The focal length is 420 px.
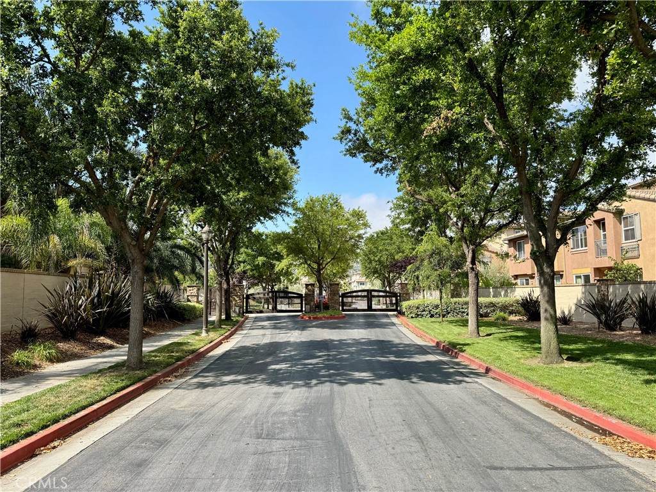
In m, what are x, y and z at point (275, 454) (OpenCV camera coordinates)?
(-0.61, 2.40, 4.79)

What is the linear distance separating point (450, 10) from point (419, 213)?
9898 mm

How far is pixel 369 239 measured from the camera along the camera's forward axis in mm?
31391

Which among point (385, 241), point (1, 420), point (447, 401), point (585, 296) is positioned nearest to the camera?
point (1, 420)

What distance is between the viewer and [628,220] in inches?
1041

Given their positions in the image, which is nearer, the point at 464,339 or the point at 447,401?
the point at 447,401

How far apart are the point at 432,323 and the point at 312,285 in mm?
13900

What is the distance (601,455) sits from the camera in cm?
481

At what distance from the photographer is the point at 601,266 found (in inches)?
1161

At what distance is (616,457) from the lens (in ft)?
15.6

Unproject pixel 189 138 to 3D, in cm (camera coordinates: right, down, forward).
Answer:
(-315, -247, 951)

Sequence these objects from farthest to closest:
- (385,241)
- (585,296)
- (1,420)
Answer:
(385,241), (585,296), (1,420)

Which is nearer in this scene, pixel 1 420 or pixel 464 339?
pixel 1 420

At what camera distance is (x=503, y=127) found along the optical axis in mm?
9680

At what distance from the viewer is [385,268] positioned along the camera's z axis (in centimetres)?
4694

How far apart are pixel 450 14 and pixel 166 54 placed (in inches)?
268

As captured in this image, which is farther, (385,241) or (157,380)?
(385,241)

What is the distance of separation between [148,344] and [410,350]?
28.6 ft

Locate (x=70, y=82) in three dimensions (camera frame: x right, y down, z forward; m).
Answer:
(-5.19, -3.28, 8.38)

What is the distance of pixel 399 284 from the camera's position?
33625 mm

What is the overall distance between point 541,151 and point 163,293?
18857 millimetres

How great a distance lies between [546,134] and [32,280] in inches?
613

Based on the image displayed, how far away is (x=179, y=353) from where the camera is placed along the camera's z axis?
38.9 feet
